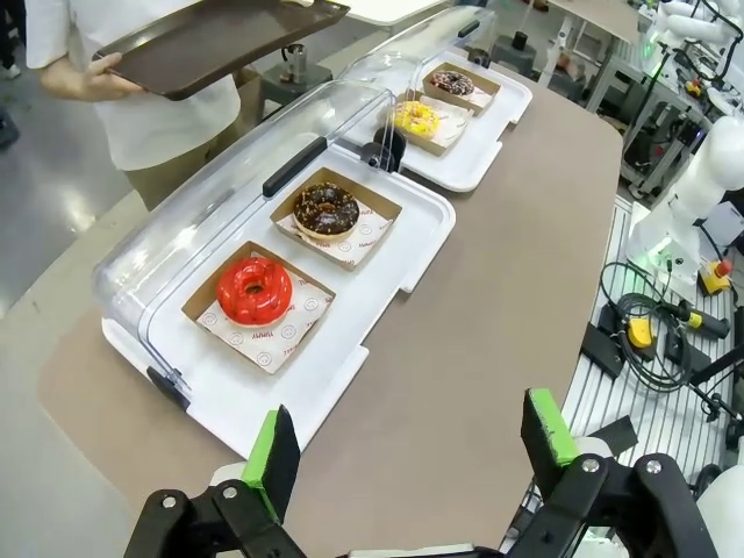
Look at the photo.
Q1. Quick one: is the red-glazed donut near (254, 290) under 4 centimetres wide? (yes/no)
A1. No

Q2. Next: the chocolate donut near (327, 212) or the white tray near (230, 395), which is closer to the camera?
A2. The white tray

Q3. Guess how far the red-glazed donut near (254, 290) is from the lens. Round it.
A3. About 50 centimetres

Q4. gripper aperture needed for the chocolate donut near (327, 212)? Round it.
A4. About 9 centimetres

